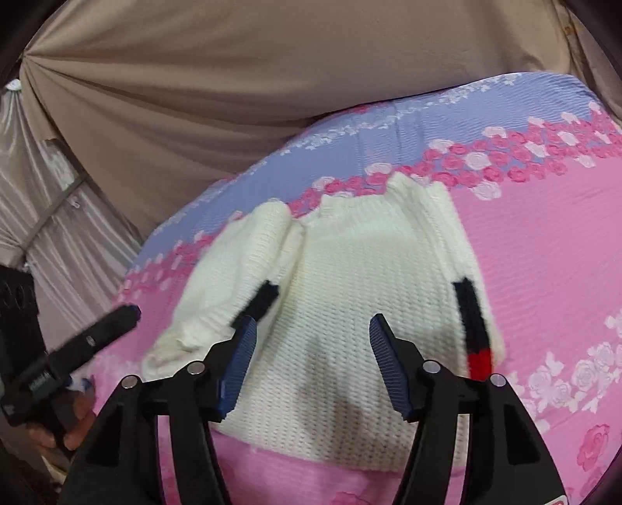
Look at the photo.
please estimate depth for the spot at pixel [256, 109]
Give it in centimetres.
roughly 48.0 centimetres

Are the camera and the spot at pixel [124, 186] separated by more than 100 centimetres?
no

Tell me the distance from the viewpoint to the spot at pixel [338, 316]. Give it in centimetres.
roughly 19.0 centimetres

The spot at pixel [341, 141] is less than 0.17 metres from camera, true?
no

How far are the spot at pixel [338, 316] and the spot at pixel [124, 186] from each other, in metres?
roughly 0.881 metres

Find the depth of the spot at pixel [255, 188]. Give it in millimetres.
roughly 444 millimetres

